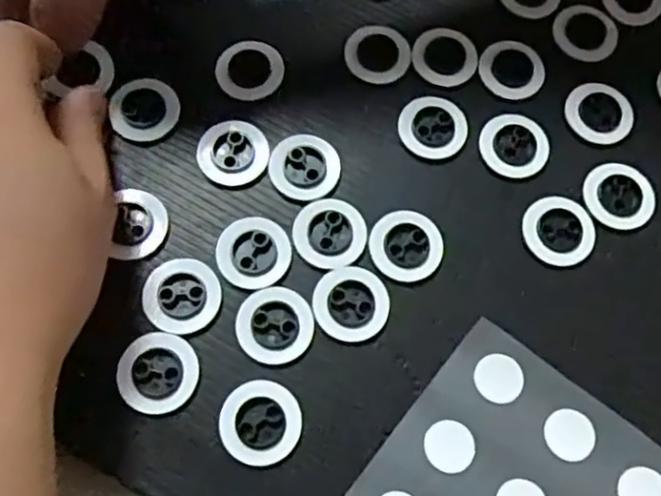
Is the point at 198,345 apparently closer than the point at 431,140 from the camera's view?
Yes

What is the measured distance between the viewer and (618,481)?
0.751 feet

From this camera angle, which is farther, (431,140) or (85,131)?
(431,140)

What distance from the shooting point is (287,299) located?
0.800 feet

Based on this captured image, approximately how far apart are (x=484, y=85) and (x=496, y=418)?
0.137m

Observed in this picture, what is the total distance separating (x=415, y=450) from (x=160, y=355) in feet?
0.317

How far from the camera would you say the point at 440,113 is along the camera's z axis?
0.270 m

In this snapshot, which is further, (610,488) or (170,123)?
(170,123)

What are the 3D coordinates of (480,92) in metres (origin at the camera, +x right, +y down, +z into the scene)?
(0.064, -0.066, 0.277)

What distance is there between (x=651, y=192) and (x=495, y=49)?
0.287 ft

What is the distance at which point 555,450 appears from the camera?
0.760ft

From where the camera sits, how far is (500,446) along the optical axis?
0.232 metres

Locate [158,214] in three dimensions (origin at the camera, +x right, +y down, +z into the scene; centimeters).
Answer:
(-6.7, -1.3, 25.4)

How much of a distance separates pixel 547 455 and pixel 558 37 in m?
0.177

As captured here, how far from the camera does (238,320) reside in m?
0.240

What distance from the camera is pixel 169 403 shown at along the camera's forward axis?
230 millimetres

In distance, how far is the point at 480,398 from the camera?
0.238 m

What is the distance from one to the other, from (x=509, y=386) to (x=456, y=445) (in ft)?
0.095

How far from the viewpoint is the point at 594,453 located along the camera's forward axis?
0.760 ft

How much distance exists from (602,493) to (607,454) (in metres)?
0.013

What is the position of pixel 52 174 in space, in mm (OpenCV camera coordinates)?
(-84, -22, 198)
